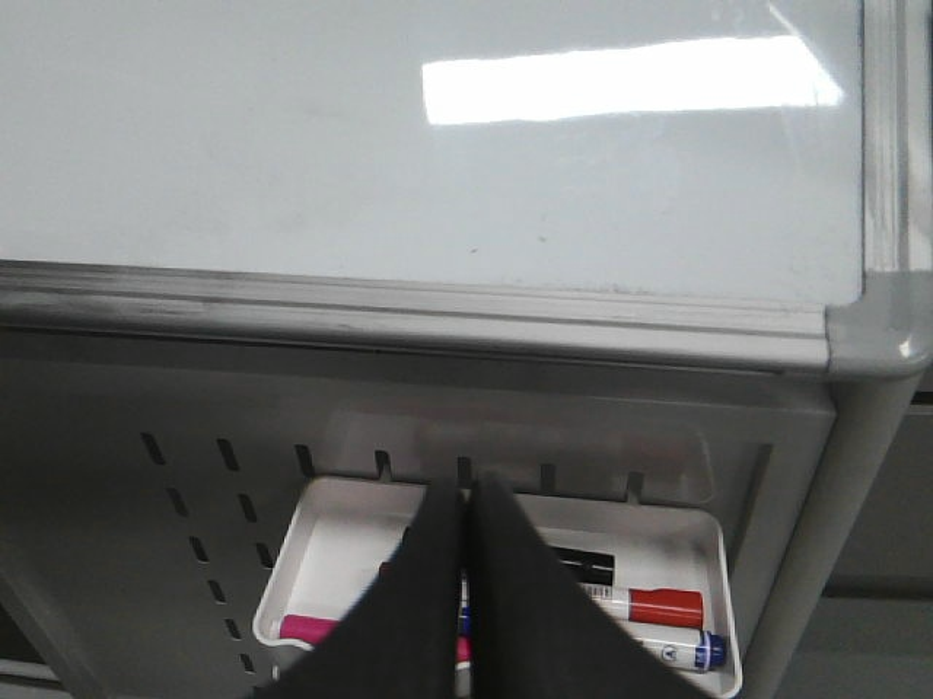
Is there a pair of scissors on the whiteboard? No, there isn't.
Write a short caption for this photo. A white tray of markers sits beneath a glossy whiteboard with a metal frame.
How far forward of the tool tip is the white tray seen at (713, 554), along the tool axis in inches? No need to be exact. 7 in.
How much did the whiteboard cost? Can't tell from the photo.
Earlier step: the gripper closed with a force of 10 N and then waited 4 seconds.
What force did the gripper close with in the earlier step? The gripper closed with a force of 10 N.
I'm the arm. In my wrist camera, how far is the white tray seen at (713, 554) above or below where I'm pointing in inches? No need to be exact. Down by 5 in.
